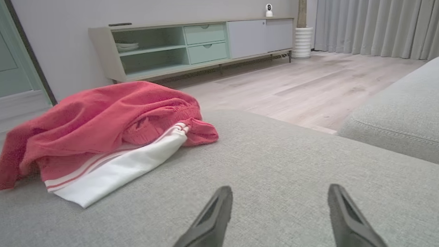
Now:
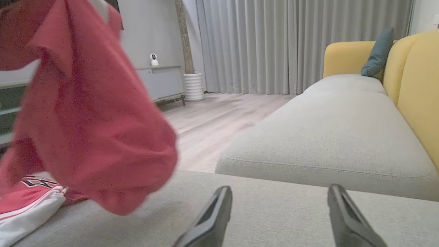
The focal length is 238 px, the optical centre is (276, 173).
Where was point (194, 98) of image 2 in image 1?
[301, 55]
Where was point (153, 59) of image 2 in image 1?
[268, 9]
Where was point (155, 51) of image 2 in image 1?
[271, 1]
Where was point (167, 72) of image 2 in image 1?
[280, 24]
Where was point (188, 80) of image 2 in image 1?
[298, 35]
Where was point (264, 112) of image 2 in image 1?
[377, 76]
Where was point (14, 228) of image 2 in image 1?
[131, 164]
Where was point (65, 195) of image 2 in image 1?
[186, 134]
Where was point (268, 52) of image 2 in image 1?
[395, 5]
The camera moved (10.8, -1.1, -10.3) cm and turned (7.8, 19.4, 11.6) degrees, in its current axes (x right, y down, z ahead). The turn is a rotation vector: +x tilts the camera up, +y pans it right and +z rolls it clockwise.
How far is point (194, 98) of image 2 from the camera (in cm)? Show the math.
Match in image 1: (301, 55)
Lens distortion: small
Corrected for the turn = (301, 55) rotated by (-7.8, -19.4, -11.6) degrees = (200, 95)
Disparity in x = 200 - 194 = 6 px, too small to triangulate
Depth ≈ 336.5 cm
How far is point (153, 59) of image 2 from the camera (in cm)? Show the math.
Match in image 1: (268, 9)
Lens distortion: small
Corrected for the turn = (268, 9) rotated by (-7.8, -19.4, -11.6) degrees = (156, 54)
Disparity in y = 54 - 59 = -5 px, too small to triangulate
Depth ≈ 289.8 cm
